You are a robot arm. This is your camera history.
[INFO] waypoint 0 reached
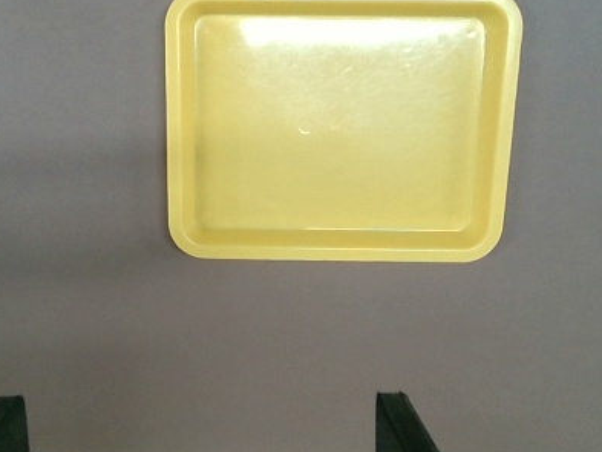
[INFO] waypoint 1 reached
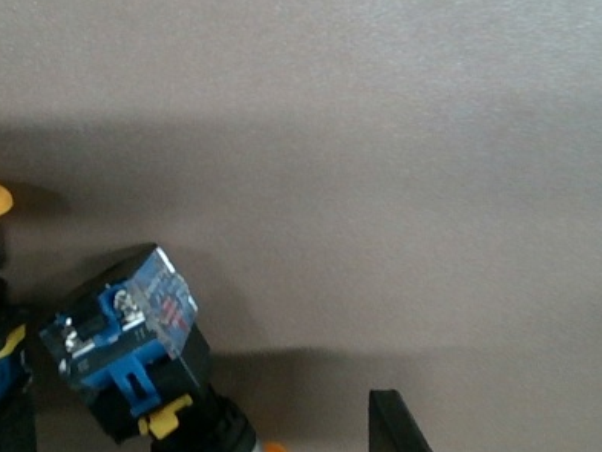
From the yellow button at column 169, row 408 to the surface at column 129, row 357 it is 16 mm.
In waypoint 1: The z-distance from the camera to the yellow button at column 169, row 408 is 149 mm.
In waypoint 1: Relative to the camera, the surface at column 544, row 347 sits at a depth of 184 mm.
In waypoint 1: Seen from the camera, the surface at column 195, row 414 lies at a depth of 155 mm.
